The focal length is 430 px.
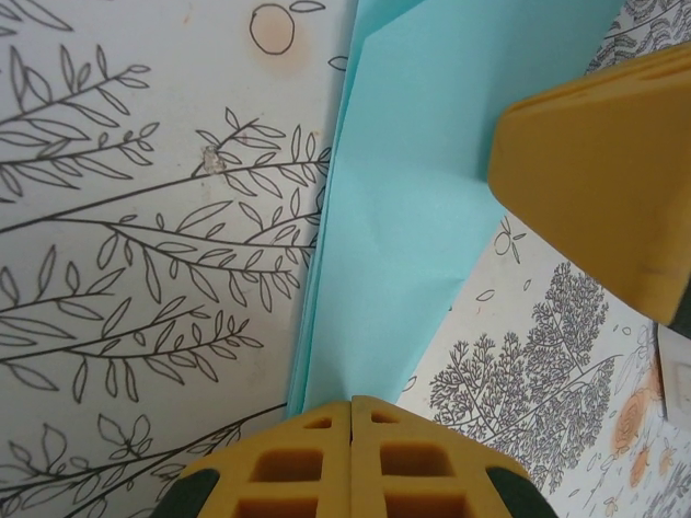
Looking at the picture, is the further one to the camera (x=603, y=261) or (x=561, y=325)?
(x=561, y=325)

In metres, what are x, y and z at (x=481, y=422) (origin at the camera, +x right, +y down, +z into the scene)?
(0.040, 0.048, 0.127)

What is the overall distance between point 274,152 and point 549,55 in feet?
0.215

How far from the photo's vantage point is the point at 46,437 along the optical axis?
0.063 m

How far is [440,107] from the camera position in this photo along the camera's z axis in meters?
0.085

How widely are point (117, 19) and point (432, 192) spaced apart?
62 millimetres

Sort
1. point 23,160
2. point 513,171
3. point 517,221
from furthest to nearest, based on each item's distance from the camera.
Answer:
1. point 517,221
2. point 513,171
3. point 23,160

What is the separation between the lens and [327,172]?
8.3 cm

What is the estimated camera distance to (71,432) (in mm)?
65

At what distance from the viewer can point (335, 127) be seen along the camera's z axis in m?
0.083

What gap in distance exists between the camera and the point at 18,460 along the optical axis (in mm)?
61

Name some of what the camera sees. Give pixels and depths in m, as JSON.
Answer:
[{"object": "light-blue sheet", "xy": [401, 194], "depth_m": 0.087}]

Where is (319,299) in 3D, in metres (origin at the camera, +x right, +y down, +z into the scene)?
(-0.005, 0.008, 0.086)

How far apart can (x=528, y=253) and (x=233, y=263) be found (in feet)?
0.294

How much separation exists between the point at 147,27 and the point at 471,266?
0.084 metres

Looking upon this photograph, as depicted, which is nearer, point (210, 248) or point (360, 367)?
point (210, 248)

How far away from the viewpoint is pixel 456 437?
2.85 inches

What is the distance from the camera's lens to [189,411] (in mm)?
75
